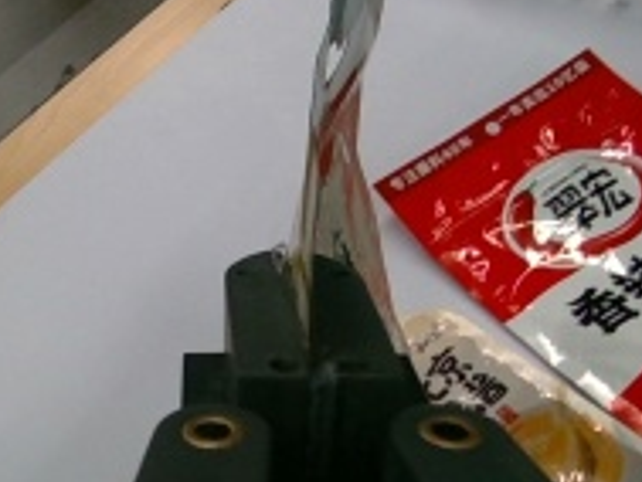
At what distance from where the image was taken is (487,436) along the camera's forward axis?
0.075 m

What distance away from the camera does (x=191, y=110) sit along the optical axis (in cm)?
51.3

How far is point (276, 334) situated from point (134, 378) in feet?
1.010

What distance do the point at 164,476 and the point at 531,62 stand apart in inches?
18.35

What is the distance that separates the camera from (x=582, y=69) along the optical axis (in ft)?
1.472

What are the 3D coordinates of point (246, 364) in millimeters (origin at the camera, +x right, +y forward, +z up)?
(-9, 82, -14)

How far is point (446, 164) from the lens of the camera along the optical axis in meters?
0.418

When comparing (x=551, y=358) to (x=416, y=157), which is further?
(x=416, y=157)

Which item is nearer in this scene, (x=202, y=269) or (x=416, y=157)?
(x=202, y=269)

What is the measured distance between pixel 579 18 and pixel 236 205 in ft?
0.834

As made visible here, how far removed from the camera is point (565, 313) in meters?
0.361

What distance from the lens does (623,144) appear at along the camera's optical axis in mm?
422

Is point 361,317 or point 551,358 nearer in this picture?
point 361,317

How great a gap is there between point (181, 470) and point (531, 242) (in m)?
0.346

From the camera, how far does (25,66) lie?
168.8 centimetres

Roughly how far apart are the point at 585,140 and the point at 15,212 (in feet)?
1.155

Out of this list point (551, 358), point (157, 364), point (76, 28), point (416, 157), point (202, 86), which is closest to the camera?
point (551, 358)

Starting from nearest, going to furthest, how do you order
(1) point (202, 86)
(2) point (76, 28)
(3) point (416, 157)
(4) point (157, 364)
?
(4) point (157, 364)
(3) point (416, 157)
(1) point (202, 86)
(2) point (76, 28)

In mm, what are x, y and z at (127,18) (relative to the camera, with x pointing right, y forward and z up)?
(-468, 1746, 535)

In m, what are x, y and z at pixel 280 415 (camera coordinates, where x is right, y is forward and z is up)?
(-0.005, 0.081, -0.019)

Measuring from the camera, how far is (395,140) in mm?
461

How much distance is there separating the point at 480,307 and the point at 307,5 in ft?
0.985

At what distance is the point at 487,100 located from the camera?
47.2cm
